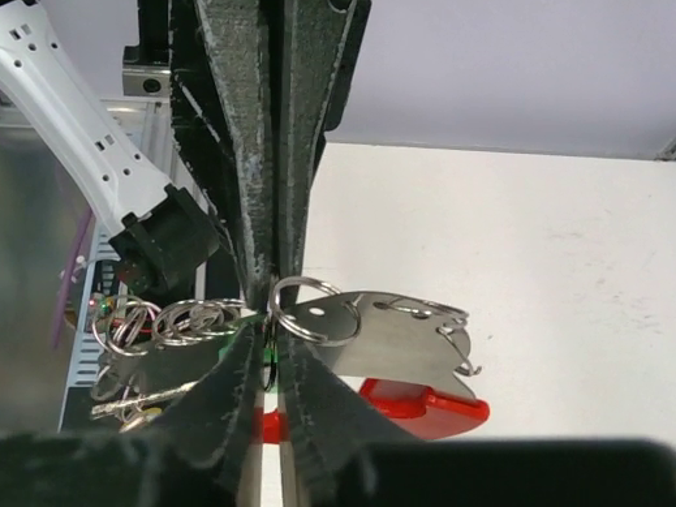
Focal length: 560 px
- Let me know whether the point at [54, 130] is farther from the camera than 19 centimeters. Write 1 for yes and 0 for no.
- 1
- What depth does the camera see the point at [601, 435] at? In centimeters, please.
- Approx. 58.6 centimeters.
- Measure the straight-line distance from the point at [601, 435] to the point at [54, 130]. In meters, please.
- Approx. 0.583 meters.
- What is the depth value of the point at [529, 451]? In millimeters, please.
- Approx. 34 millimeters.
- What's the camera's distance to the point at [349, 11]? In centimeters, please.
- Approx. 14.6 centimeters.
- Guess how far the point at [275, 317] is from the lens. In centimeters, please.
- Approx. 14.3 centimeters.
